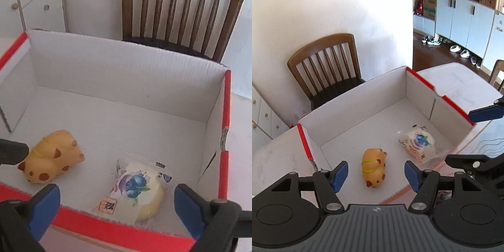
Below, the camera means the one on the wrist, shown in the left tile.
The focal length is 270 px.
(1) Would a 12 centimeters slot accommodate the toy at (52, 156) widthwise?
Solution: Yes.
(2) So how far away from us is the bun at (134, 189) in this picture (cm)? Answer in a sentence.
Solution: The bun at (134, 189) appears at a camera distance of 27.0 centimeters.
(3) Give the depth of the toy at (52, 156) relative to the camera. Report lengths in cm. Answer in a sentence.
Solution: The z-distance from the camera to the toy at (52, 156) is 29.5 centimeters.
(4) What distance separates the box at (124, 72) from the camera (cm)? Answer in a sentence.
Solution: In camera coordinates, the box at (124, 72) has a depth of 35.2 centimeters.
